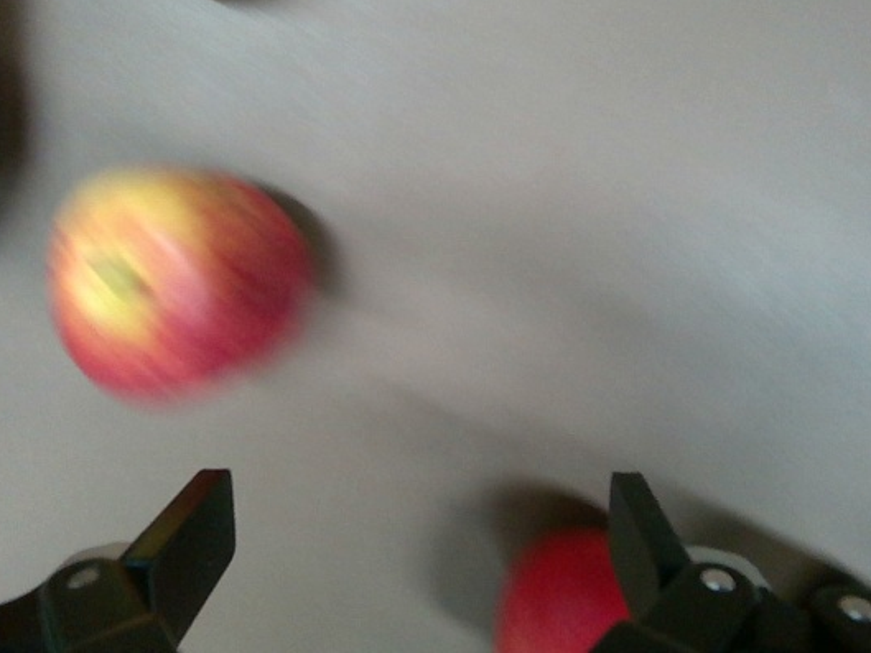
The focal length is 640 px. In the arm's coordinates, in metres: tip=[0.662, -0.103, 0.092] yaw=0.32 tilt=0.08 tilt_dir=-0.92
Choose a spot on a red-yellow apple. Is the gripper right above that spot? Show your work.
Red-yellow apple: at (176, 282)
Spot straight below the gripper: (429, 381)
Offset right in the image: about -0.069 m
Offset up in the image: about 0.056 m
Image right, in the arm's axes = (cos(yaw), sin(yaw)) = (cos(0.32), sin(0.32)) = (0.949, 0.315)
Image up, in the arm's axes = (-sin(yaw), cos(yaw)) = (-0.315, 0.949)
Move = offset right * image right + offset up * image up = -0.069 * (0.949, 0.315) + 0.056 * (-0.315, 0.949) = (-0.083, 0.031) m
New position = tip + move = (0.662, -0.103) + (-0.083, 0.031) = (0.579, -0.072) m
Distance to move = sqrt((-0.083)^2 + 0.031^2) = 0.089 m
Lined up (within 0.02 m)? 0.089 >= 0.02, so no
